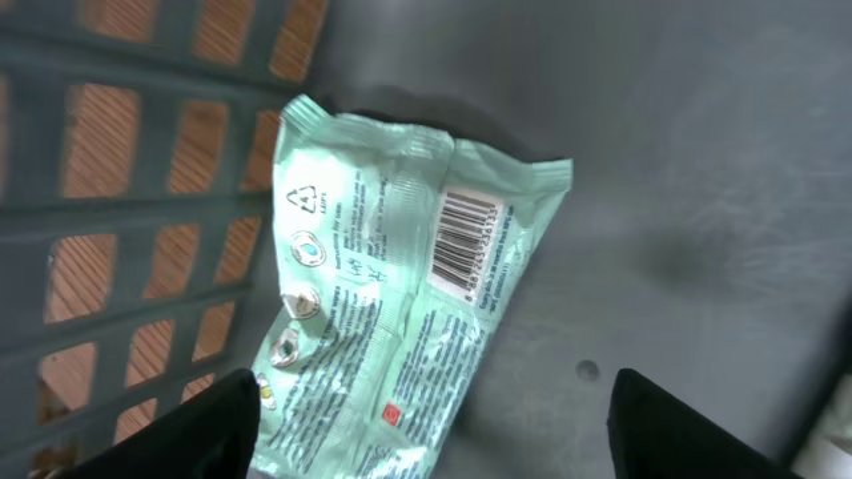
[request] Please report the distance between the fingertips and the teal packet located at (416,213). In cm, please. Roughly is fine. Spell it out.
[reply] five centimetres
